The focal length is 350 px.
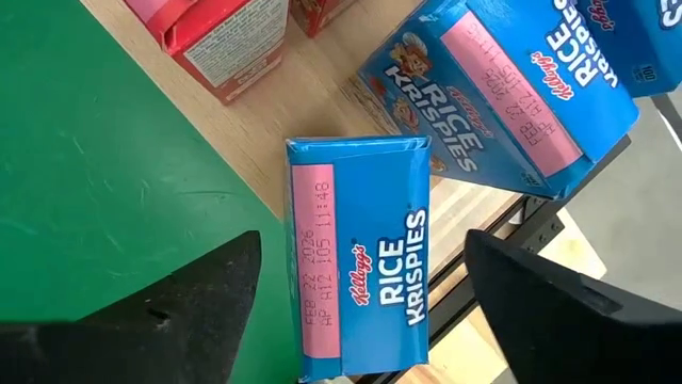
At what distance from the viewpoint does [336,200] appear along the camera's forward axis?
0.309ft

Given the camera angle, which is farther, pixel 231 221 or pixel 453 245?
pixel 231 221

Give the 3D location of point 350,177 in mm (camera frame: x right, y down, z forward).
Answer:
(3, -4, 94)

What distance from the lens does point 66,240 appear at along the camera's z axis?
0.328 metres

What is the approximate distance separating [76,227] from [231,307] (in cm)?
33.4

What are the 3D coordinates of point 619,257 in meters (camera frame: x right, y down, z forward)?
(0.381, 0.089, 0.468)

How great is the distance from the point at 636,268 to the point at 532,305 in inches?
21.62

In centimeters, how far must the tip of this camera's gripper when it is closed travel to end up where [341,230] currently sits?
1.9

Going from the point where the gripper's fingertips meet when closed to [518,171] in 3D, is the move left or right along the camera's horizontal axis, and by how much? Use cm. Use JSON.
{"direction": "right", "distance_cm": 5.1}

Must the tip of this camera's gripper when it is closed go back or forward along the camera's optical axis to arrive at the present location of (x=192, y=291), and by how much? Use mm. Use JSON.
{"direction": "back", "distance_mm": 42}

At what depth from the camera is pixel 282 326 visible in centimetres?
37.2

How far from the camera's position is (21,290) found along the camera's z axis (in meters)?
0.326

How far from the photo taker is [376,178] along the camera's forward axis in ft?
0.313

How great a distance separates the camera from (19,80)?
1.012ft

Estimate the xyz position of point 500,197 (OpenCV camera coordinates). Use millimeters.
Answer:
(110, 4, 238)

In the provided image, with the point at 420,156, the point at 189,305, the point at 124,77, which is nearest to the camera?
the point at 189,305

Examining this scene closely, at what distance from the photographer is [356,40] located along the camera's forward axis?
0.699 feet

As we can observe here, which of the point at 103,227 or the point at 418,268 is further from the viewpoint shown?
the point at 103,227

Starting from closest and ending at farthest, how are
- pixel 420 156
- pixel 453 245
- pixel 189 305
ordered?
pixel 189 305 → pixel 420 156 → pixel 453 245

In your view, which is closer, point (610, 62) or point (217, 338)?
point (217, 338)

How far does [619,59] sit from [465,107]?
61mm

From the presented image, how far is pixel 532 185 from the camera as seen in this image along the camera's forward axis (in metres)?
0.119

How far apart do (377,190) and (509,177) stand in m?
0.061

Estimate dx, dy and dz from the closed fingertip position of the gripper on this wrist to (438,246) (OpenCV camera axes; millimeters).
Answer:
(56, 18, 126)

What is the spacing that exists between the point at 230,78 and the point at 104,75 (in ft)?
0.815

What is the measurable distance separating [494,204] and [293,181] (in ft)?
0.615

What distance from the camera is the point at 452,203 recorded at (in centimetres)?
23.3
